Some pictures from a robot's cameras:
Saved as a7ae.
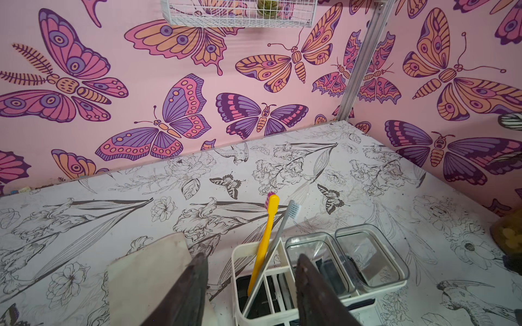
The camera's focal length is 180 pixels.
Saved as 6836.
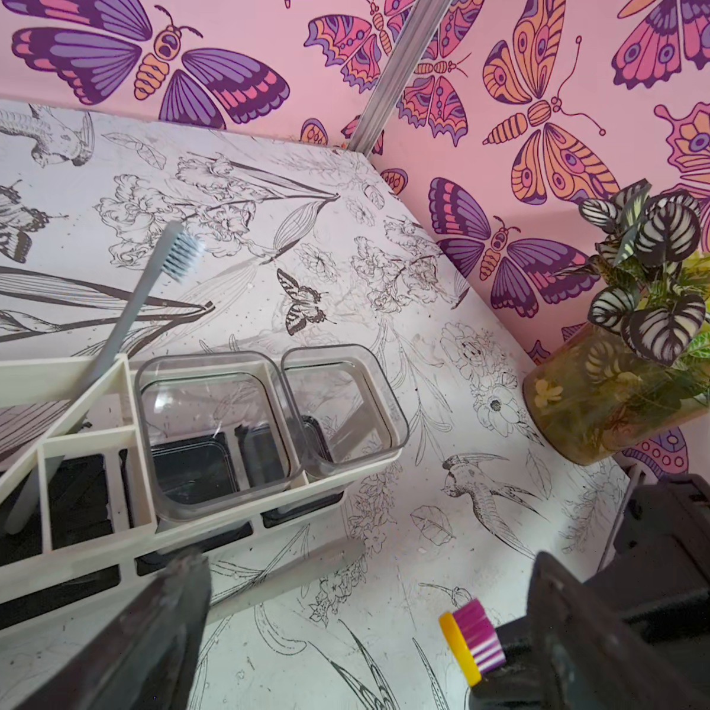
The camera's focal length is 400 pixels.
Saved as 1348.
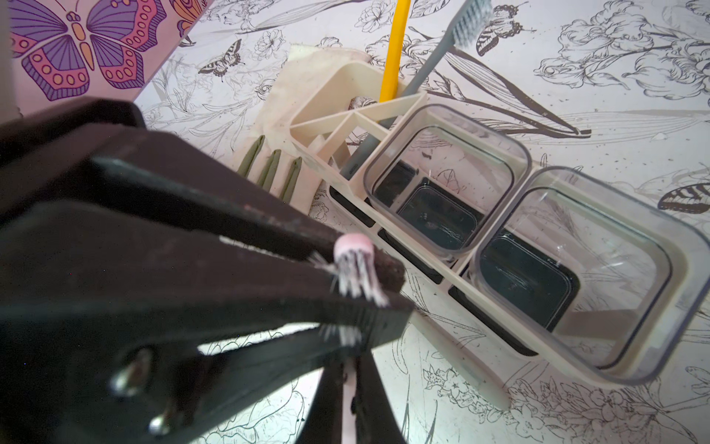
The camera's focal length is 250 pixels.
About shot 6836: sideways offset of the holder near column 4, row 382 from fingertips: Left by 0.155 m.
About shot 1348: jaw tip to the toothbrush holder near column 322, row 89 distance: 0.172 m.
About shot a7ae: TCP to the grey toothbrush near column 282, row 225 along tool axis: 0.120 m.
